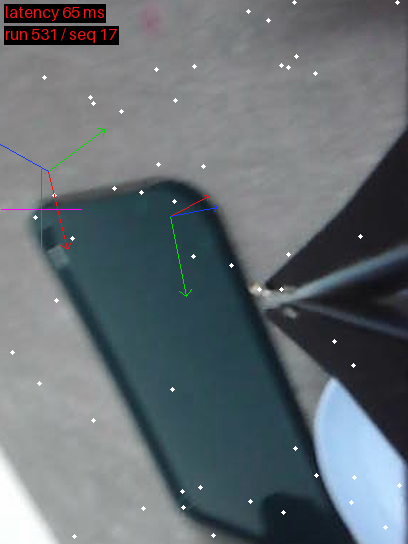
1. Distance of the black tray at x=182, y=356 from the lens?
About 14.3 inches.
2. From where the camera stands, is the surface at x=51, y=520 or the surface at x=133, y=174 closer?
The surface at x=133, y=174.
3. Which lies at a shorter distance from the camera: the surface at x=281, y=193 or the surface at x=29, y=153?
The surface at x=281, y=193.
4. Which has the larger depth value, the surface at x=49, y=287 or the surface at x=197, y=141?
The surface at x=49, y=287.
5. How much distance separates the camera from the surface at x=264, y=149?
About 10.3 inches.
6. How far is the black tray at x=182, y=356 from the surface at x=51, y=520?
About 19.4 inches.
